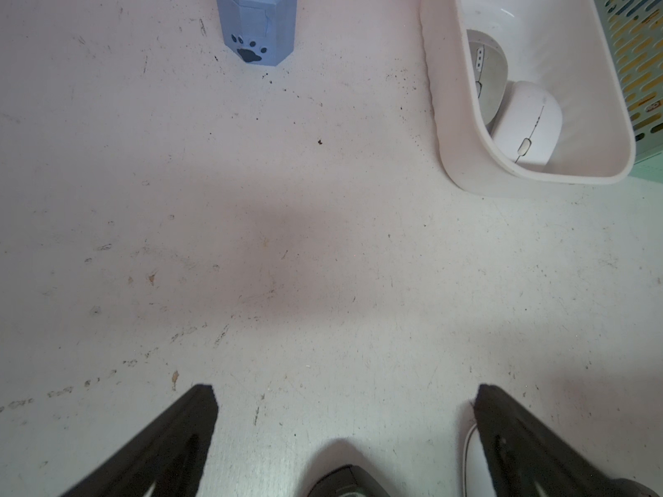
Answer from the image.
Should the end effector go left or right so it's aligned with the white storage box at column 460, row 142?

Pretty sure it's right.

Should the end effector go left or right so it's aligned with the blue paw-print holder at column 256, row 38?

Pretty sure it's left.

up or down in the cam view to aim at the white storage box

Needs to go up.

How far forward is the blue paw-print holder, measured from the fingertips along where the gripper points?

About 7.9 inches along the axis.

